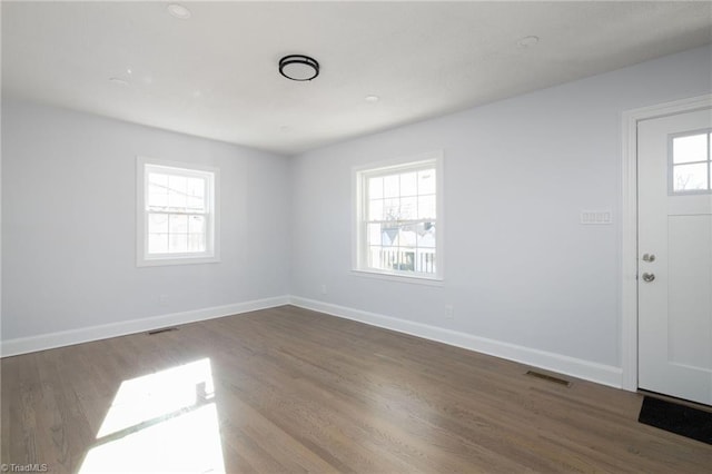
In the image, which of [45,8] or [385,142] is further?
[385,142]

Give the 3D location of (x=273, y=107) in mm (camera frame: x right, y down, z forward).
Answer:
(-905, -1415, 3625)

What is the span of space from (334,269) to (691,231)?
13.0 feet

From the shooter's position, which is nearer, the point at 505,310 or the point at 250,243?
the point at 505,310

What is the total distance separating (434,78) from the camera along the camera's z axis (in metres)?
2.96

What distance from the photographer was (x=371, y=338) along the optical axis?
3975 millimetres

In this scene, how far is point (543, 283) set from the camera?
10.3ft

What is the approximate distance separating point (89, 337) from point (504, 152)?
5.06 meters

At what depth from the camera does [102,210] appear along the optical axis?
4000 mm

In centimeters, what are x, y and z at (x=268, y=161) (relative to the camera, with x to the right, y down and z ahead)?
(-149, -128, 565)

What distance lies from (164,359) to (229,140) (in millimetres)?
3130

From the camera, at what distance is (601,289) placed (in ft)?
9.32

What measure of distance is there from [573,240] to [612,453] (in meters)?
1.70

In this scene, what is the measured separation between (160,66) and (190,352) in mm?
2737

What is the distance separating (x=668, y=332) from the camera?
8.45 ft

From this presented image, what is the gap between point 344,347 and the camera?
12.0ft

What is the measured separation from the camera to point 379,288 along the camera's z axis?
4551 millimetres

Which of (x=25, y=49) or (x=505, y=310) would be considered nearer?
(x=25, y=49)

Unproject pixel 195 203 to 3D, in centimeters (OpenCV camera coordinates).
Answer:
(-237, -50, 490)

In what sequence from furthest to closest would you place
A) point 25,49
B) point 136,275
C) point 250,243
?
point 250,243, point 136,275, point 25,49

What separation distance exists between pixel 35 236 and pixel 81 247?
0.41 metres

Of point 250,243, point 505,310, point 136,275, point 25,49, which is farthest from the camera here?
point 250,243

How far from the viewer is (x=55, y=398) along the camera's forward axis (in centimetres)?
251
